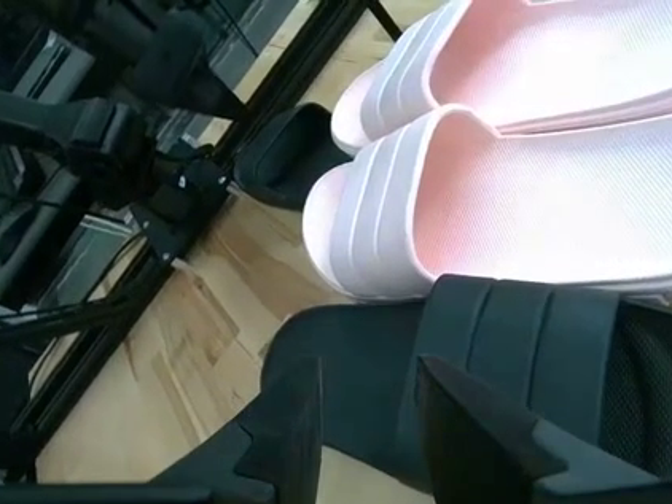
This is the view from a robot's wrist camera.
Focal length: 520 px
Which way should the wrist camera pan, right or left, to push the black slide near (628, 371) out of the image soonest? left
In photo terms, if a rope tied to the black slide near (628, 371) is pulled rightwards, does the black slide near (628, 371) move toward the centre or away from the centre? away from the centre
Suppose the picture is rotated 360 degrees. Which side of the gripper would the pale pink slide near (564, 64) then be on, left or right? right
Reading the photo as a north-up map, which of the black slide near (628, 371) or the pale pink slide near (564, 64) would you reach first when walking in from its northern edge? the pale pink slide
